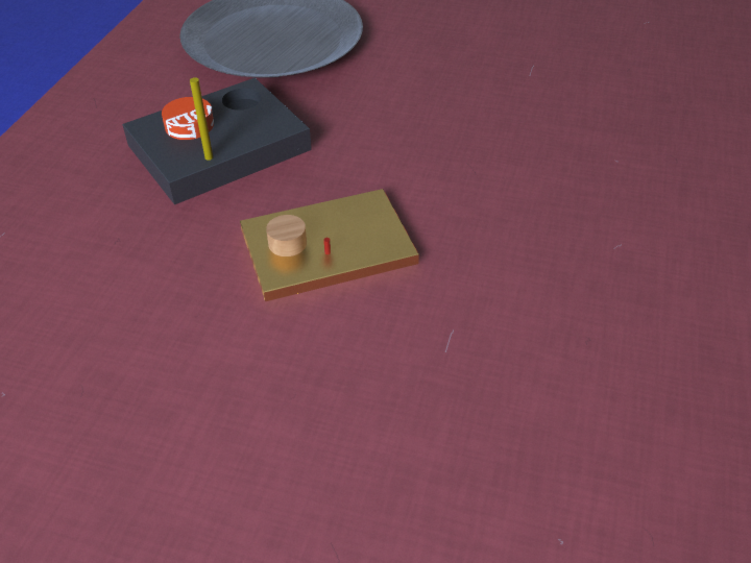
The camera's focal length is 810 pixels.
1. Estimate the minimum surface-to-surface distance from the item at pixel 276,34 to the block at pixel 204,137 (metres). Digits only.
0.013
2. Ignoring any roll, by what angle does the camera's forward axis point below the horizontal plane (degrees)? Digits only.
46
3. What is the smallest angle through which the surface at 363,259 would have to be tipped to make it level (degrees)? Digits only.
0
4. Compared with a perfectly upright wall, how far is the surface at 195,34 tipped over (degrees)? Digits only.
66
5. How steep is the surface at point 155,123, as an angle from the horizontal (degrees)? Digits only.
0
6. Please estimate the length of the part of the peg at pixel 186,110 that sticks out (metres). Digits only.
0.014
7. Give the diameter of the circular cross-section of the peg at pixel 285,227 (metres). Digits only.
0.026
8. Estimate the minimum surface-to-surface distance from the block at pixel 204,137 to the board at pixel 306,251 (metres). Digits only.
0.052
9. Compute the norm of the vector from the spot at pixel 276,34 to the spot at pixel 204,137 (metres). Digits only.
0.219
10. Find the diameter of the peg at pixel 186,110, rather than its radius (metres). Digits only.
0.037
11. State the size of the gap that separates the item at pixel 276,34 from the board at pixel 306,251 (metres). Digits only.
0.166
